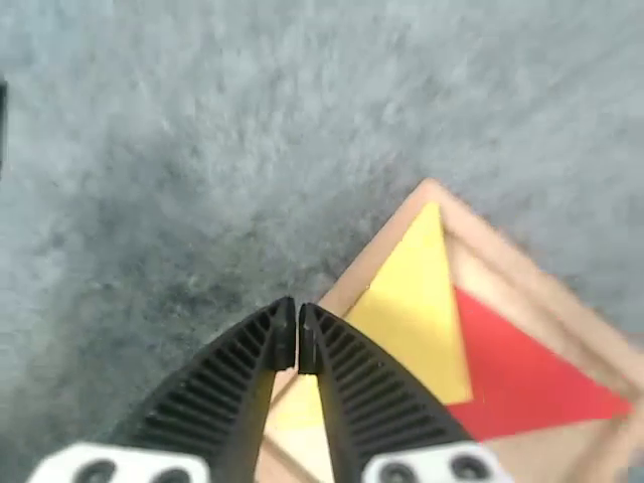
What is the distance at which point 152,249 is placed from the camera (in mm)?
178

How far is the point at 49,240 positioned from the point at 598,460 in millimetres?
218

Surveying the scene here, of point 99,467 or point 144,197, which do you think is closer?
point 99,467

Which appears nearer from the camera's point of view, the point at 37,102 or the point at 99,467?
the point at 99,467

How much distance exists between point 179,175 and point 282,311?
0.088 meters

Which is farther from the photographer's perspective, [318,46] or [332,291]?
[318,46]

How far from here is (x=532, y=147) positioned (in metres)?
0.184

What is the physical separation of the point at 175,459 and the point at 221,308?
104mm

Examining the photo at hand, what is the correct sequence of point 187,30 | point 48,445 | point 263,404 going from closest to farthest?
point 263,404, point 48,445, point 187,30

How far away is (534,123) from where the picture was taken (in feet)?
0.606

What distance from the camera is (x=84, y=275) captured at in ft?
0.578

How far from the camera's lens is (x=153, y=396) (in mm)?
87

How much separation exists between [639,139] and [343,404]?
0.563 feet

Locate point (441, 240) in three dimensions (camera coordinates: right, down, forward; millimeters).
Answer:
(46, 2, 169)

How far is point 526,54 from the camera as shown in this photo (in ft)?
0.617

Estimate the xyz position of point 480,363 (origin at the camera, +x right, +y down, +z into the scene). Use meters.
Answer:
(0.059, 0.046, 0.165)

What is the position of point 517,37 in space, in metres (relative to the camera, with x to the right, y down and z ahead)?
(0.083, -0.081, 0.189)

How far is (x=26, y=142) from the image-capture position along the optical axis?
0.184m

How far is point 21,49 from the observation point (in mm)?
189

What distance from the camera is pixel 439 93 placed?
0.611ft

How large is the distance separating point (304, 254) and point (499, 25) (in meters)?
0.124

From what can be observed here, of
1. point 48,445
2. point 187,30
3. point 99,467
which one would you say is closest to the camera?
point 99,467
